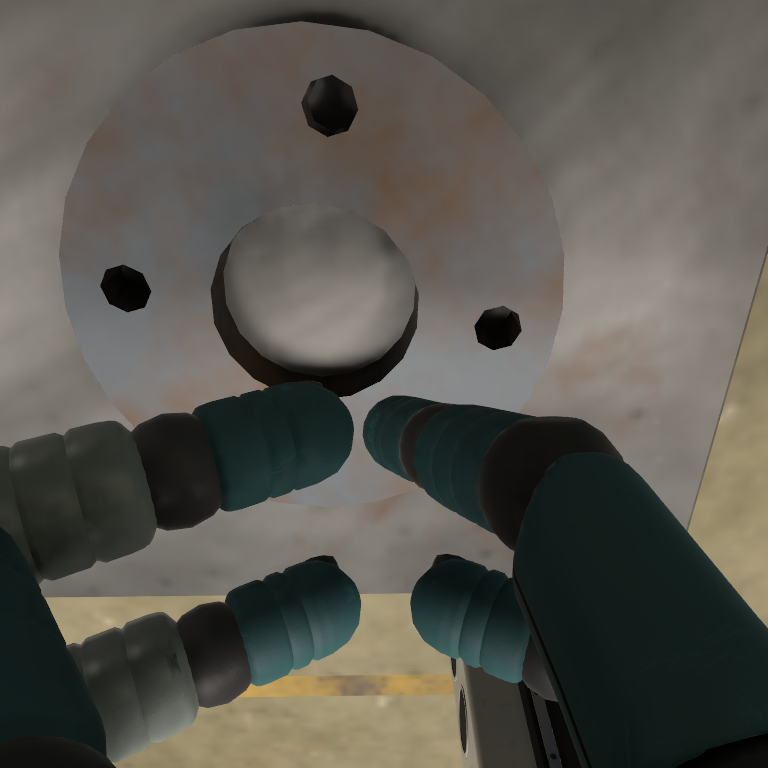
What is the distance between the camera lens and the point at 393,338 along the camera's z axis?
195 mm

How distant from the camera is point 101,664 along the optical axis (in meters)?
0.090

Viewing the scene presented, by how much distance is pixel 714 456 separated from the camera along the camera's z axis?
4.200 ft

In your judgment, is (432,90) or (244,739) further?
(244,739)

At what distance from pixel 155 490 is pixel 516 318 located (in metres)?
0.129

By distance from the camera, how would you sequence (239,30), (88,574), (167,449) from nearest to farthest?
(167,449), (239,30), (88,574)

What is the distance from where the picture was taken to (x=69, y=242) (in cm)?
16.4

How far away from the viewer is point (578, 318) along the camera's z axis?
0.192 metres

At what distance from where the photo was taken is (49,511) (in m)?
0.071

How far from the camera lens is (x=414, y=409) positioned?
0.369ft

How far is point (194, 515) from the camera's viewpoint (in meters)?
0.081

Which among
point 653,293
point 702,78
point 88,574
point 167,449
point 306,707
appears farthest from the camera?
point 306,707

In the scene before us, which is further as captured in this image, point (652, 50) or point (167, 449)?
point (652, 50)

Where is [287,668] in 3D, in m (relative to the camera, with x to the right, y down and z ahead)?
(-0.016, 0.047, 0.102)

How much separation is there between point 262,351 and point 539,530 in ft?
0.476

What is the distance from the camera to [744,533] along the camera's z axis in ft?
4.517

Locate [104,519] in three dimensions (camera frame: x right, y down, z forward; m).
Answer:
(-0.033, 0.016, 0.073)

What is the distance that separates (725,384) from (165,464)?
0.622 ft

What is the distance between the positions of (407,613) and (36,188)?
1449 mm

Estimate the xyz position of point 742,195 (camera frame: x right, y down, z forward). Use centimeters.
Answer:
(10.3, -5.4, 17.6)

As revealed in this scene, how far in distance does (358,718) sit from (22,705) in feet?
6.031

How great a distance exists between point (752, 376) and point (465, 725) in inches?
37.05
